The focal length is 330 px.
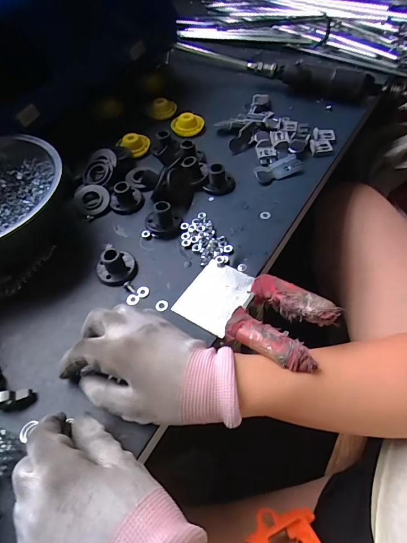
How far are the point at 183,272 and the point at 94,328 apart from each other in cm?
11.8

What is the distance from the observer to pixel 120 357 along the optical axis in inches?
9.64

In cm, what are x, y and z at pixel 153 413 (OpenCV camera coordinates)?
(-3.7, 10.5, 24.2)

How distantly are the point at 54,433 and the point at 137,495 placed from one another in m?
0.07

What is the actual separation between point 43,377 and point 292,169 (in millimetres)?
379

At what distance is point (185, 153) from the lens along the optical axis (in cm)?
45.1

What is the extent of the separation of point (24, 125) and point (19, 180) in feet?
0.33

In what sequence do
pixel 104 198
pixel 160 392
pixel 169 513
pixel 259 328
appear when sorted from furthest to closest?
pixel 104 198 > pixel 259 328 > pixel 160 392 > pixel 169 513

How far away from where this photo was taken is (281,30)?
0.63 metres

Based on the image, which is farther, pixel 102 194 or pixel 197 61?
pixel 197 61

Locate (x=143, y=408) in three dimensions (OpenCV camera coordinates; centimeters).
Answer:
(-4.4, 10.0, 24.2)

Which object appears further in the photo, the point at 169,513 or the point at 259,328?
the point at 259,328

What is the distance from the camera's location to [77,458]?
0.20 m

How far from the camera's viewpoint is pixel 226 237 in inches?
14.78

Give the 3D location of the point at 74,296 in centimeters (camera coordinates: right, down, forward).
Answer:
(-13.7, 2.6, 34.9)

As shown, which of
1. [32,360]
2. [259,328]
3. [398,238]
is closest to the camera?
[259,328]

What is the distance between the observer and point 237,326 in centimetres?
28.3

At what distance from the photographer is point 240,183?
435mm

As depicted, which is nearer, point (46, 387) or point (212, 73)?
point (46, 387)

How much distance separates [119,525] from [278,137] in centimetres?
46.8

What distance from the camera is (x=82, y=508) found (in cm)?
18.4

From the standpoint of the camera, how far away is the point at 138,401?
0.794 feet

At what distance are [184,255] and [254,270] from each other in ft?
0.26
